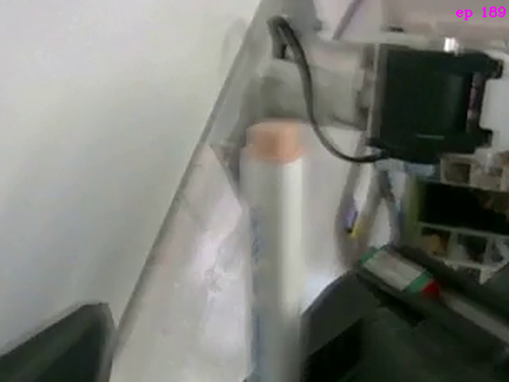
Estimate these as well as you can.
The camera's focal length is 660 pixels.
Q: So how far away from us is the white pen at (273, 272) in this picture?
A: 0.142 metres.
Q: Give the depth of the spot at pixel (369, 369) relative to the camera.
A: 0.140 metres.
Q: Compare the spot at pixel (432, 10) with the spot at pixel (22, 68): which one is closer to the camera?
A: The spot at pixel (22, 68).
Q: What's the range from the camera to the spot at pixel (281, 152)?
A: 0.134 metres.
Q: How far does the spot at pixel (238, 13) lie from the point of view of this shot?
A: 0.466 metres.
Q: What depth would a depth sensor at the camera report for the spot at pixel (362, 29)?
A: 0.750 metres.
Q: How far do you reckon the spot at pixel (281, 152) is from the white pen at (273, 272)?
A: 0.026 metres.
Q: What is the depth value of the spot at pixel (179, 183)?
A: 0.420 metres.
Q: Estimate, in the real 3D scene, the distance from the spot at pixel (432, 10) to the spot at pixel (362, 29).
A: 0.122 metres.
